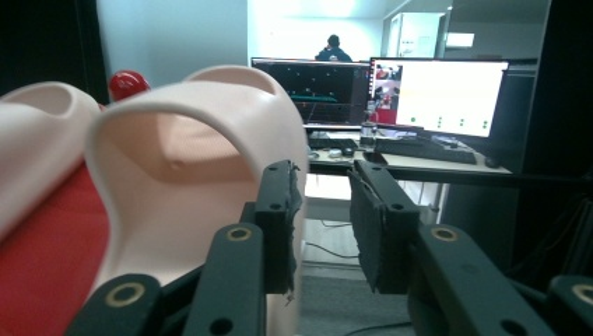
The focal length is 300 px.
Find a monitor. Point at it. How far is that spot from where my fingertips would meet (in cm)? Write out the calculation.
Where the fingertips would meet: at (319, 191), depth ≈ 11.2 cm
Monitor: at (435, 94), depth ≈ 147.4 cm
Ahead = object depth - fingertip depth = 147.4 - 11.2 = 136.2 cm
Right of the fingertips ≈ 67.6 cm
Down from the fingertips ≈ -37.1 cm
Distance = √(ahead² + right² + down²) = √(136.2² + 67.6² + (-37.1)²) = 156.5 cm
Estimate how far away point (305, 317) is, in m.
1.410
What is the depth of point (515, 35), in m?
3.832
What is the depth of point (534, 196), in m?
1.193
